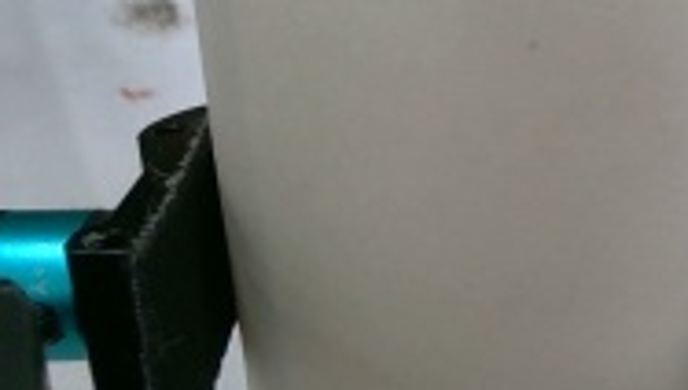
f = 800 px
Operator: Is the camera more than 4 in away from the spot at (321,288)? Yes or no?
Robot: no
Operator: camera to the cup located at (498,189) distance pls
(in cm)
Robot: about 6.5 cm
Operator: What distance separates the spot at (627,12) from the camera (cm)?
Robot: about 5.8 cm
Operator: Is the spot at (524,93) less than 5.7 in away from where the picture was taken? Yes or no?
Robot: yes
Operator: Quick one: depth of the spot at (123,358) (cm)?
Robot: about 7.4 cm
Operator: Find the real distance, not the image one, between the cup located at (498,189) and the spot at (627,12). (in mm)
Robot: about 17 mm
